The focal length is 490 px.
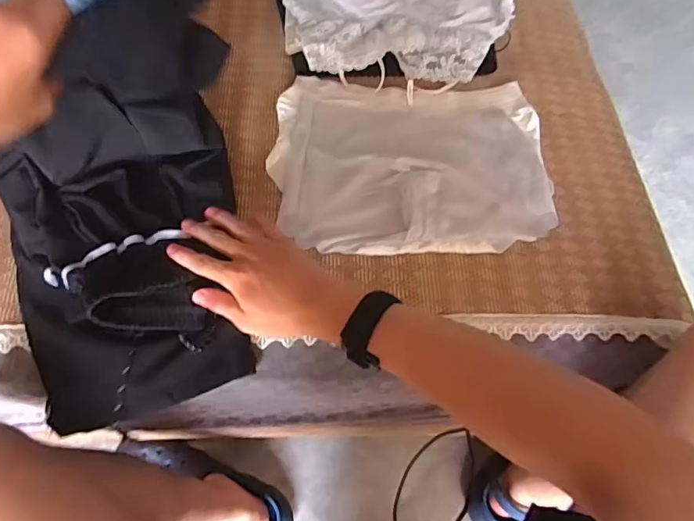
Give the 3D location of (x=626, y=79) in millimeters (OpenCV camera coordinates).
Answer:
(716, -470, 1273)

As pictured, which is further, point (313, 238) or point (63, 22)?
point (313, 238)

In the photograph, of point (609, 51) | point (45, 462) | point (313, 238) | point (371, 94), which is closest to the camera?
point (45, 462)

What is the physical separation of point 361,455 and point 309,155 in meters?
0.535

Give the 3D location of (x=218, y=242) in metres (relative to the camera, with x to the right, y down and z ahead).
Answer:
(-0.135, -0.020, 0.504)

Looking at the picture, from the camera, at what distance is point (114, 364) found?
47.1 centimetres

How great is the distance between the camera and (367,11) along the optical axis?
621 mm

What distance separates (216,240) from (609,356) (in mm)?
436

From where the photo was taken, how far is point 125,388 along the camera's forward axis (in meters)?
0.469

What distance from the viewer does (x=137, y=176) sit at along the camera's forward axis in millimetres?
541

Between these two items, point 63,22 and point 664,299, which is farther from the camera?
point 664,299

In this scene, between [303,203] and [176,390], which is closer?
[176,390]

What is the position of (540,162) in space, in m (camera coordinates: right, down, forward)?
(0.240, -0.124, 0.619)

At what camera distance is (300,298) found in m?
0.444

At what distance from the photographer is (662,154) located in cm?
120.3

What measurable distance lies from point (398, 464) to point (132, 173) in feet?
2.045

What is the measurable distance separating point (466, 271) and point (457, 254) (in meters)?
0.022

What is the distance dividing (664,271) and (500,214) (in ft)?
0.683

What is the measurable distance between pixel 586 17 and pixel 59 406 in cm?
168.9

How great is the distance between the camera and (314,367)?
528 millimetres

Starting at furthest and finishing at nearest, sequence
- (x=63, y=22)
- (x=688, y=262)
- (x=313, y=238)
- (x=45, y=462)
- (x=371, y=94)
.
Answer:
(x=688, y=262), (x=371, y=94), (x=313, y=238), (x=45, y=462), (x=63, y=22)

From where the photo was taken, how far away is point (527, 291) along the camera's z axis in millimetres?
566

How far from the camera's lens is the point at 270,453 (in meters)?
0.872
